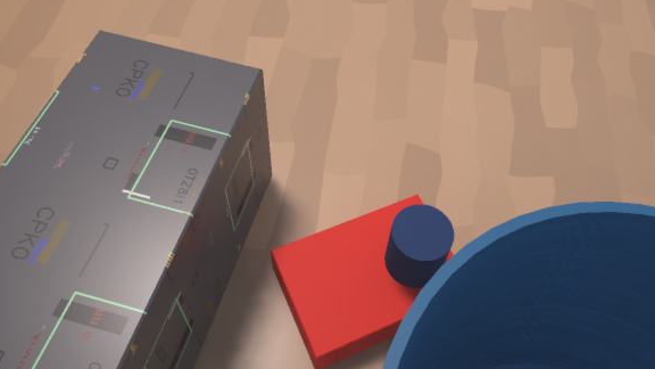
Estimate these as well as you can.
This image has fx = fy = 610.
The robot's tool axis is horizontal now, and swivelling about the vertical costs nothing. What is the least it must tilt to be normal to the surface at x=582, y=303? 12 degrees
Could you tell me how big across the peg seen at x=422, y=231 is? 1.0 inches
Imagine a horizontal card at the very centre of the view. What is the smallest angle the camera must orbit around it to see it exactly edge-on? 58 degrees
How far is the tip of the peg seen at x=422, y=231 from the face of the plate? 1.1 inches
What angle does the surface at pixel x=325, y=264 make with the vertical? 90 degrees
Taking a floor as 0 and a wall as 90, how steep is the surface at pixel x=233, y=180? 90 degrees
